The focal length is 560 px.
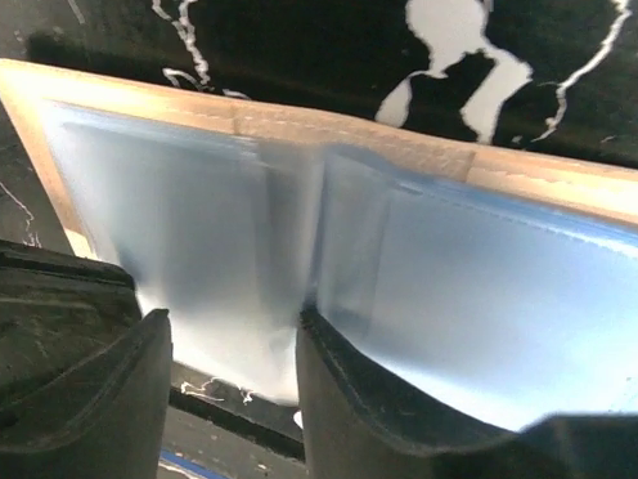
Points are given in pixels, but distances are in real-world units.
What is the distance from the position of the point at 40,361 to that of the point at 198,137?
0.210 ft

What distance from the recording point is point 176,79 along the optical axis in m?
0.109

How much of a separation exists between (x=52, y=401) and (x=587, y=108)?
0.092m

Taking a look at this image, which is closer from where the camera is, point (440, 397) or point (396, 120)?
point (396, 120)

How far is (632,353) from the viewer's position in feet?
0.376

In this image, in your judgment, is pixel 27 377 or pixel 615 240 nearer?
pixel 615 240

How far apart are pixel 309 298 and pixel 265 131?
4.5 centimetres

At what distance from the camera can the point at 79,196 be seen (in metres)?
0.136

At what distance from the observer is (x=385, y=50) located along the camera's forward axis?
9.3cm

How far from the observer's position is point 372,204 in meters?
0.110

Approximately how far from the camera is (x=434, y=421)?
7.9 cm

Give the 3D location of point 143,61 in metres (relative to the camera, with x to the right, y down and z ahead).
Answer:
(-0.035, -0.036, 0.108)

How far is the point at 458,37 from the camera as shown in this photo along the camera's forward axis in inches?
3.47

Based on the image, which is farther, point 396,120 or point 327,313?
point 327,313

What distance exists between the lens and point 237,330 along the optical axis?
153 mm

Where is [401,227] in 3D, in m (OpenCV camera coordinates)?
(0.015, -0.002, 0.111)

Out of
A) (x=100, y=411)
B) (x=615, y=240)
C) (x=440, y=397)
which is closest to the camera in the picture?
(x=100, y=411)

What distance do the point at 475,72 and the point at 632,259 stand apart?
42mm

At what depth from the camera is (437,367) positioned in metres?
0.136

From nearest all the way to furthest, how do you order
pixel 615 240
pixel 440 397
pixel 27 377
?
pixel 615 240, pixel 27 377, pixel 440 397

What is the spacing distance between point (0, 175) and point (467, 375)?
13.8cm

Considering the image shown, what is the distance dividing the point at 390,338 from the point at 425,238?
0.110 feet

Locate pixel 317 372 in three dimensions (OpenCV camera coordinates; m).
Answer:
(-0.001, 0.026, 0.108)
